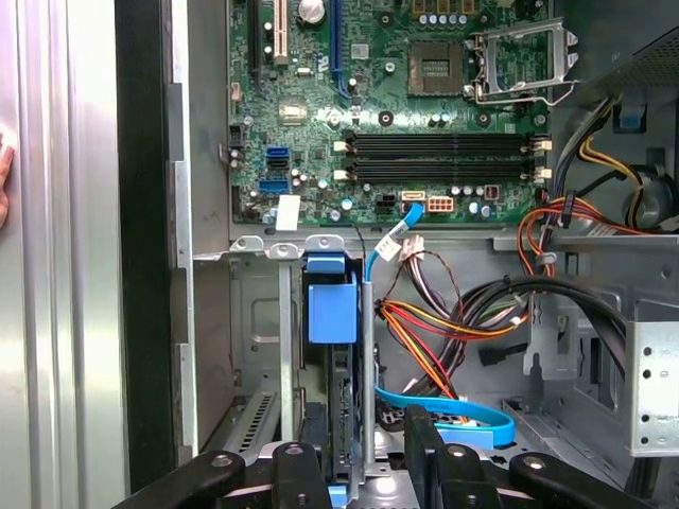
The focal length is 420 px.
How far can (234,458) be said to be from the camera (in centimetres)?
10.4

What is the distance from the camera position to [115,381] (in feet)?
1.14

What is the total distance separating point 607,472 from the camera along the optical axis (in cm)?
24.2

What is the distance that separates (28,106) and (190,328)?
29.3 cm

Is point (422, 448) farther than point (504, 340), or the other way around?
point (504, 340)

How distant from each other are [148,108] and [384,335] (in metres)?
0.24

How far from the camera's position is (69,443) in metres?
0.35

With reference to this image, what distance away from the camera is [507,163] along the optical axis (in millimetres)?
316

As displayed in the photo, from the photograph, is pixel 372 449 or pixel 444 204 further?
pixel 444 204

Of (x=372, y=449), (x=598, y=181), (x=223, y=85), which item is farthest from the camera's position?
(x=598, y=181)

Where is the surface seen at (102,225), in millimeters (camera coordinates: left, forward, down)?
(195, 342, -29)

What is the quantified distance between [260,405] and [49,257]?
215 mm

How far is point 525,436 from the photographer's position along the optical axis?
29.0cm

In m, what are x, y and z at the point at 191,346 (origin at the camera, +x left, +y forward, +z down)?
(0.063, 0.177, 0.036)

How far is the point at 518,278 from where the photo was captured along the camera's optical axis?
0.28 m

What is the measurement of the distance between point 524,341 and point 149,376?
0.28 m

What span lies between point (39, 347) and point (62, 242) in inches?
3.54

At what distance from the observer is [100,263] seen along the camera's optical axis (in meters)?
0.34

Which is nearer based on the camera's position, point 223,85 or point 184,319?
point 184,319

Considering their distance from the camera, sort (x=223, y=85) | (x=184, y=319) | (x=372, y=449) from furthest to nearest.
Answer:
(x=223, y=85)
(x=372, y=449)
(x=184, y=319)

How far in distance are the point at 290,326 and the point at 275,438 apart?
10.3 cm

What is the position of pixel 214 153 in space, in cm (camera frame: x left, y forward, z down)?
(8.7, 29.2, -7.5)

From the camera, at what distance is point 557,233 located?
12.11 inches
